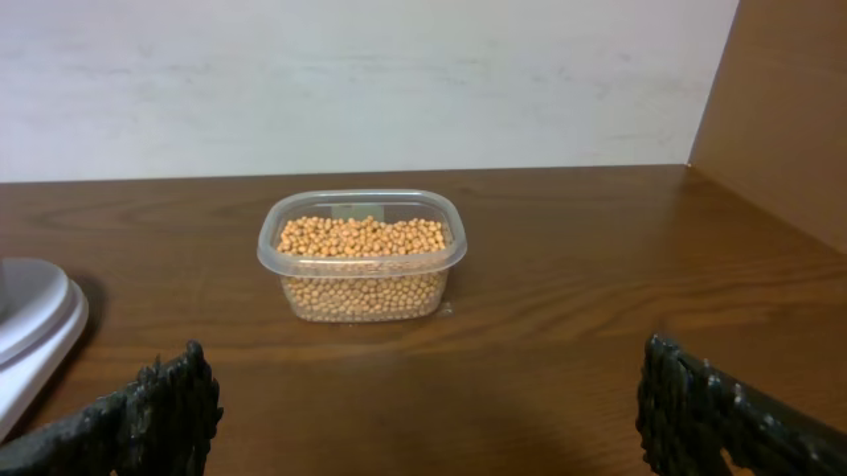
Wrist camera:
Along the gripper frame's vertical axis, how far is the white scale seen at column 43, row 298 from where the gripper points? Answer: down 99 millimetres
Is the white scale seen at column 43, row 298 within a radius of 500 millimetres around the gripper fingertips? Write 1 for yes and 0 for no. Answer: 1
